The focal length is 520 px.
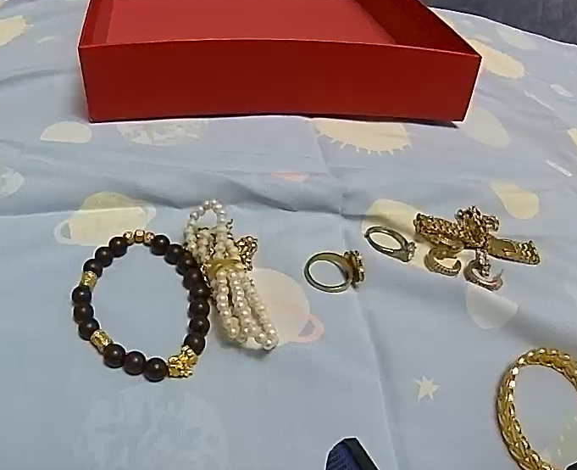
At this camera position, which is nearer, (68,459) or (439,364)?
(68,459)

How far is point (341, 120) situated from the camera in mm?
322

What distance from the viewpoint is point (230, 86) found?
0.292 m

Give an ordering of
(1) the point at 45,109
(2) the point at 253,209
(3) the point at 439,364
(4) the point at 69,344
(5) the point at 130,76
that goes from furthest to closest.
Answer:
(1) the point at 45,109 > (5) the point at 130,76 > (2) the point at 253,209 > (3) the point at 439,364 > (4) the point at 69,344

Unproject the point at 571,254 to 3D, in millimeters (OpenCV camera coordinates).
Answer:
(162, 5, 267)

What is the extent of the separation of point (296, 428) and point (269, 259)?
79 mm

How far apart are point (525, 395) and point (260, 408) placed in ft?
0.369

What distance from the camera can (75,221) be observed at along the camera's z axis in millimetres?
225

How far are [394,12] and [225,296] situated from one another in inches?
12.91

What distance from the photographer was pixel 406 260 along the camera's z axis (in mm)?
238

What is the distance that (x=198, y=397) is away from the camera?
173mm

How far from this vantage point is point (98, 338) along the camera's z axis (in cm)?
18.0

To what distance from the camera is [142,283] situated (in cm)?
20.6

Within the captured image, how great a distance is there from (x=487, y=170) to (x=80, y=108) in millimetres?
251

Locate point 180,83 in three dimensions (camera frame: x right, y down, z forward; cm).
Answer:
(-5.7, -8.6, 28.3)

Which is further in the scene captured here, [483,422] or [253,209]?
[253,209]

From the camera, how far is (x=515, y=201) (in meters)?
0.293

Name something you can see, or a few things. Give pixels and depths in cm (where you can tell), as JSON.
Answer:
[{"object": "gold ring", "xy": [332, 271]}, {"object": "gold cuff bangle", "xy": [548, 415]}, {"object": "red box", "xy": [277, 75], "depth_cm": 29.2}, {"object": "dark bead bracelet", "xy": [141, 304]}, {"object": "pearl bracelet", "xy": [235, 288]}]
